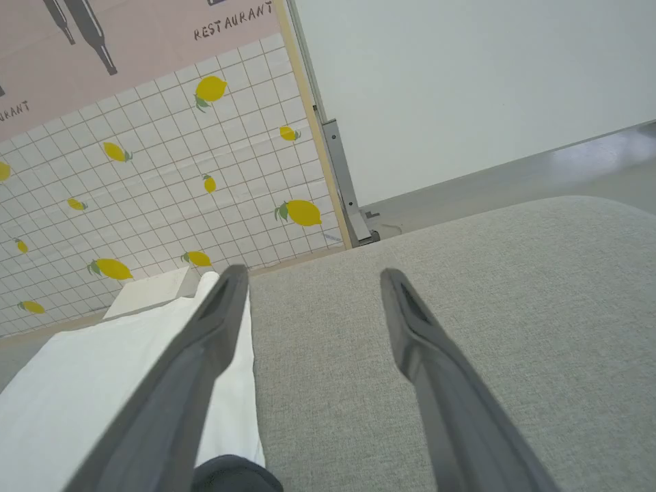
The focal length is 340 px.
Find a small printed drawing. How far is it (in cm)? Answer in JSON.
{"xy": [303, 212], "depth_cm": 91.8}
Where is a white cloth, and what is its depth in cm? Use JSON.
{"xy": [57, 405], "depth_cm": 33.9}
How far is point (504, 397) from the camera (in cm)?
21.7
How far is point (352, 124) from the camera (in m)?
0.978
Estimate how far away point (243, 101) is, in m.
0.771
